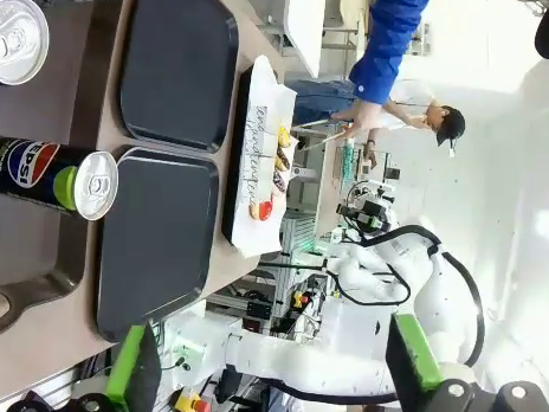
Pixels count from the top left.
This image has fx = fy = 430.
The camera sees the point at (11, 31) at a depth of 194 mm.
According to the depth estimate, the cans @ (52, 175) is 269 mm from the camera.
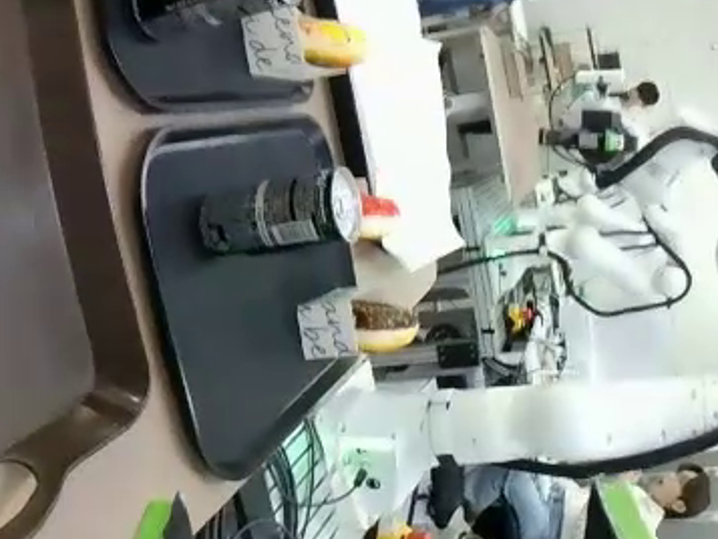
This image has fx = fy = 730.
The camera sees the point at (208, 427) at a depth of 502 mm.
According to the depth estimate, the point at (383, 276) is 895 mm from the camera.
